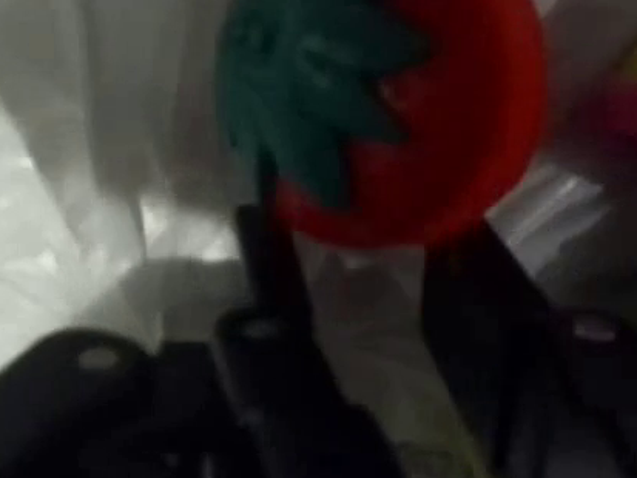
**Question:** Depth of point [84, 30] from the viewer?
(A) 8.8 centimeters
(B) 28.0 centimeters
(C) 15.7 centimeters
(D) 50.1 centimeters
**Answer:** C

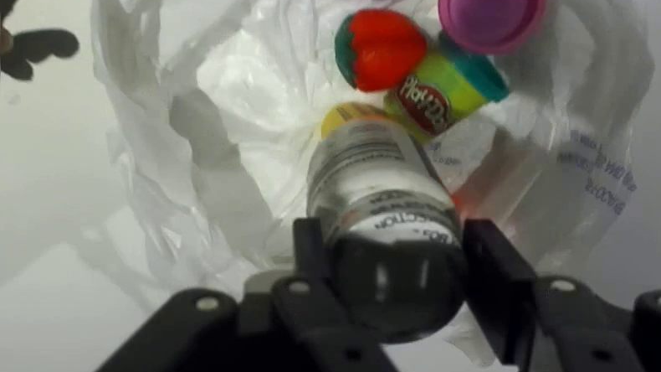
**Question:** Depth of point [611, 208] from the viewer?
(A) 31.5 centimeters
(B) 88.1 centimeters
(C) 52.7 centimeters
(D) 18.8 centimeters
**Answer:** A

